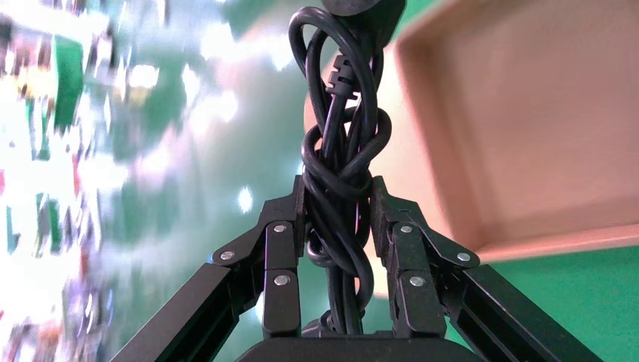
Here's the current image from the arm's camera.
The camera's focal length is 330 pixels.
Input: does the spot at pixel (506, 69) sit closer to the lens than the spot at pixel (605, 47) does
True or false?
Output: False
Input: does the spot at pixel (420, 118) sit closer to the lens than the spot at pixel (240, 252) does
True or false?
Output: False
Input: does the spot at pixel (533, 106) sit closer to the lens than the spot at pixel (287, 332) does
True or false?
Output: False
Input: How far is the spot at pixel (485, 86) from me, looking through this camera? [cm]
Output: 33.7 cm
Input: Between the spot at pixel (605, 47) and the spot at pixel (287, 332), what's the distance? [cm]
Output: 34.3 cm
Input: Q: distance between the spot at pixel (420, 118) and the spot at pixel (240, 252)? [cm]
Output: 29.1 cm
